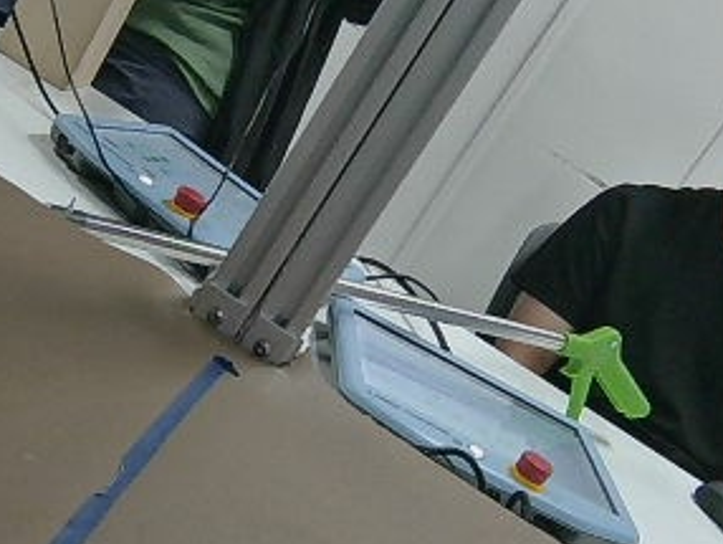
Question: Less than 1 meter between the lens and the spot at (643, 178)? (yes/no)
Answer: No

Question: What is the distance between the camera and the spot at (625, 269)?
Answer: Approximately 1.60 meters

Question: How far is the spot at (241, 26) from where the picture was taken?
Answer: Approximately 1.62 meters

